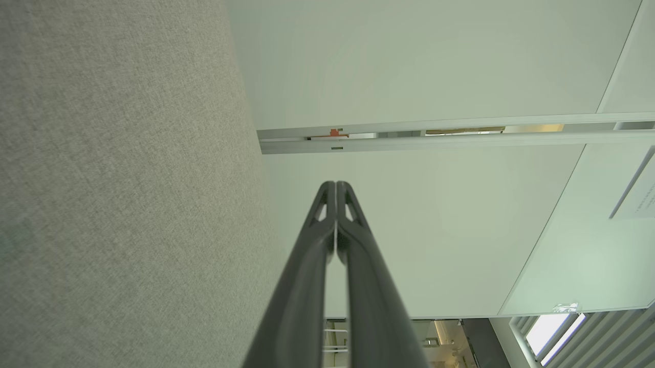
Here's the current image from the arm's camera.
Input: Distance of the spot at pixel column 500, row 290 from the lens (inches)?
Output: Estimated at 42.0 in.
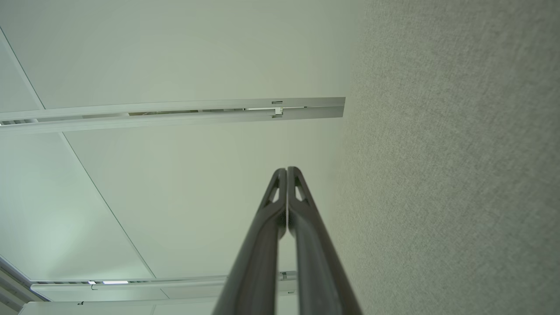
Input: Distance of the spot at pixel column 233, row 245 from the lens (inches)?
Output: Estimated at 43.2 in.
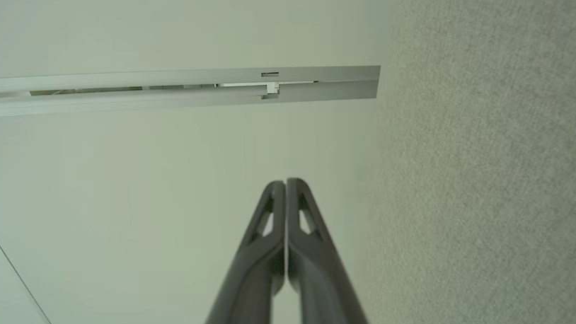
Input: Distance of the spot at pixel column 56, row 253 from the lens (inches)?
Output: Estimated at 35.0 in.
